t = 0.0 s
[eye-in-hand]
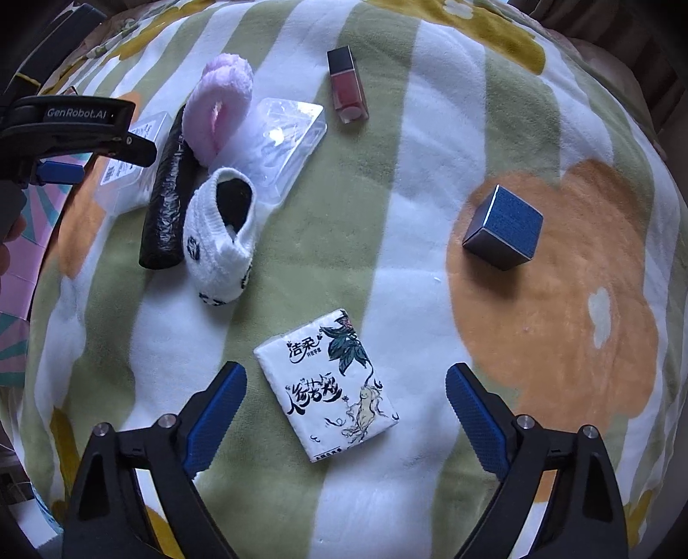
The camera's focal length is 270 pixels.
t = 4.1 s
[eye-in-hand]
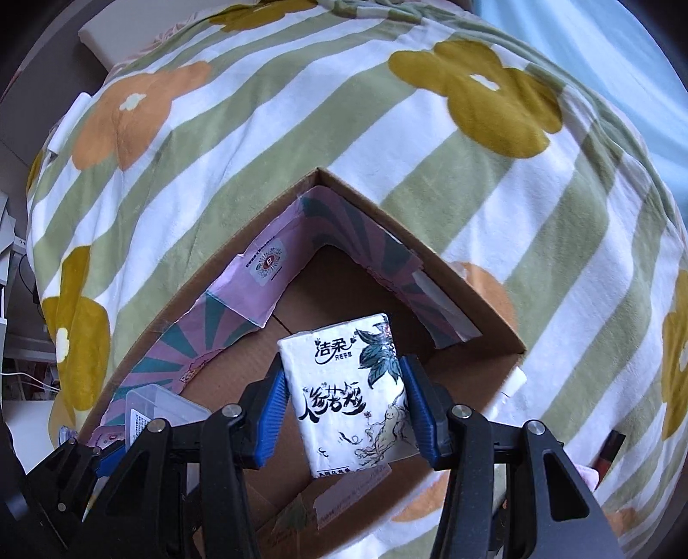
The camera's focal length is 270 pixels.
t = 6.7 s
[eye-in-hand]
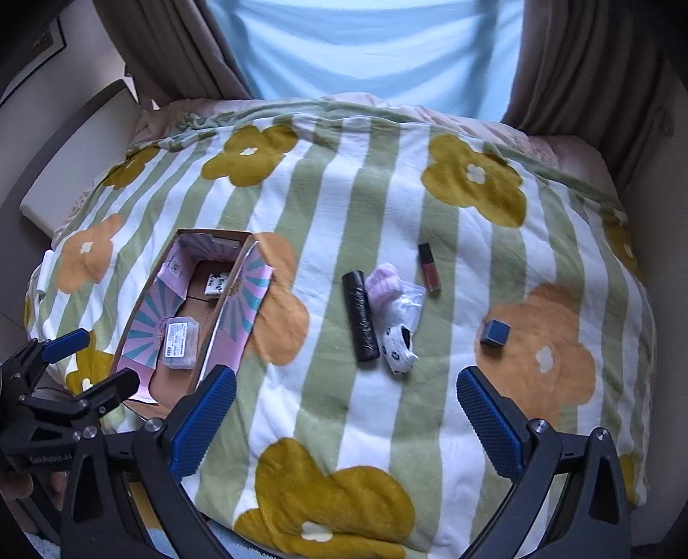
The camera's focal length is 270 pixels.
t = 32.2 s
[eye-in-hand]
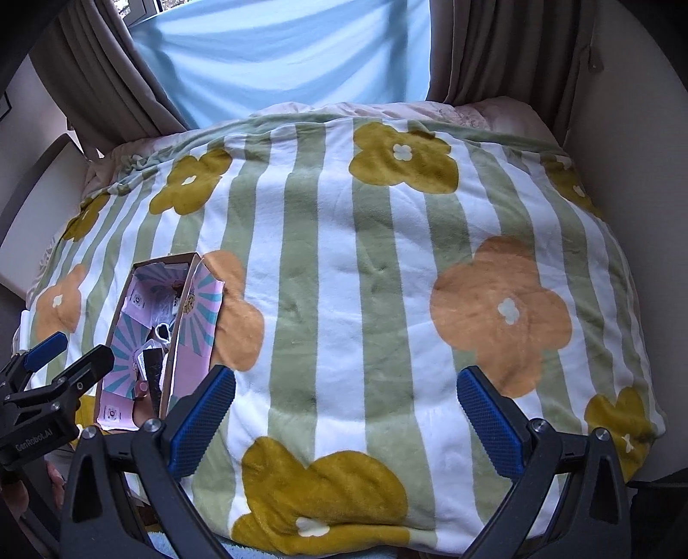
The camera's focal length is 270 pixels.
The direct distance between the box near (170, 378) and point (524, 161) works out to 92.7 centimetres.
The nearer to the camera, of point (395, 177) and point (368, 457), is point (368, 457).
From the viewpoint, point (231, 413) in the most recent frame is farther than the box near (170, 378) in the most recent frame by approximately 6.2 centimetres.
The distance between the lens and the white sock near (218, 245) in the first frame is 11.3 centimetres.
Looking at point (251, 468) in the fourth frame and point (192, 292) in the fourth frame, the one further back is point (192, 292) in the fourth frame.
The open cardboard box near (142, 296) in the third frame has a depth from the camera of 34.7 centimetres.
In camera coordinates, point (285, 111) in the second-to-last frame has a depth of 62.9 centimetres.
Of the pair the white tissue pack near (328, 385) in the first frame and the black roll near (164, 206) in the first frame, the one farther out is the black roll.
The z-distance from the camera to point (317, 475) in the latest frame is 28.4 centimetres.
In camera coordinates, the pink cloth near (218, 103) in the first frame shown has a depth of 11.4 centimetres.
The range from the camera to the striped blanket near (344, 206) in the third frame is 49.8 centimetres.
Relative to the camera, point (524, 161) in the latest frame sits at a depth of 54.3 centimetres.
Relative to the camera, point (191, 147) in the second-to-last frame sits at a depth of 67.9 centimetres.
